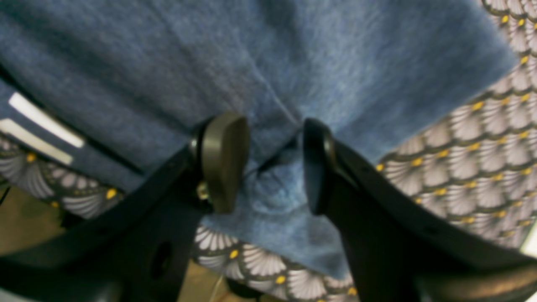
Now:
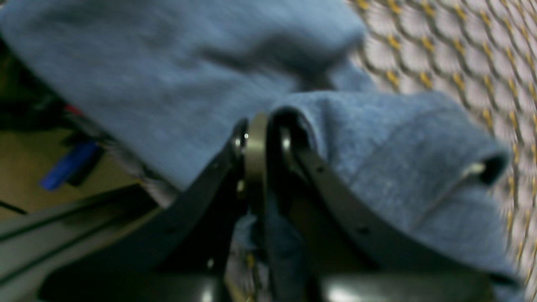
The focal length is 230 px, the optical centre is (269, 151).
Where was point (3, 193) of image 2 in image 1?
out of view
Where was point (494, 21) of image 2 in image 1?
out of view
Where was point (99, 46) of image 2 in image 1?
out of view
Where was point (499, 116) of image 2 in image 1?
out of view
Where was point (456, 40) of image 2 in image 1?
out of view
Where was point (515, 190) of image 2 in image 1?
out of view
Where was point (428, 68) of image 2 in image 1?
out of view
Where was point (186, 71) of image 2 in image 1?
out of view
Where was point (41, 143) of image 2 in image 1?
out of view
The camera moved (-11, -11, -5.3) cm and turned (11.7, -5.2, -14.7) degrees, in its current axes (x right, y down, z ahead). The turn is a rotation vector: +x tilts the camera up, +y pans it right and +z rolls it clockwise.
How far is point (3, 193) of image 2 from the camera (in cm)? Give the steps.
Match in image 1: out of view, so can't triangulate
Depth by eye ~ 81.7 cm
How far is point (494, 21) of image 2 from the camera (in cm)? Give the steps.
Match in image 1: out of view, so can't triangulate
Depth by eye ~ 18.6 cm
